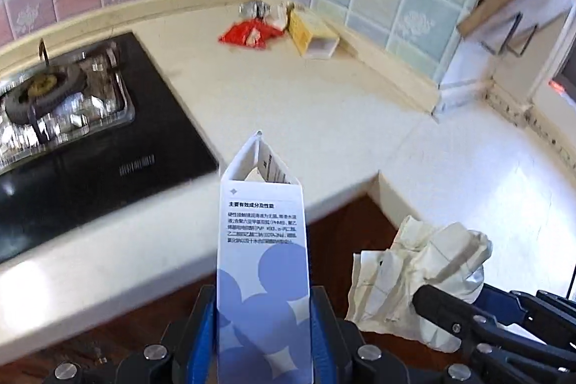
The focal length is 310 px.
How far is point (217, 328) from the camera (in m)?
0.110
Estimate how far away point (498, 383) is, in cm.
7.4
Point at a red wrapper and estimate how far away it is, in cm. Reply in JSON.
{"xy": [251, 33], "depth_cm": 46.9}
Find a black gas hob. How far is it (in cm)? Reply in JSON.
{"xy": [18, 213], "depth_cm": 24.3}
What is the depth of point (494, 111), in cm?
49.5
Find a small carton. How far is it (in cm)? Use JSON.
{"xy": [262, 258], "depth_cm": 12.4}
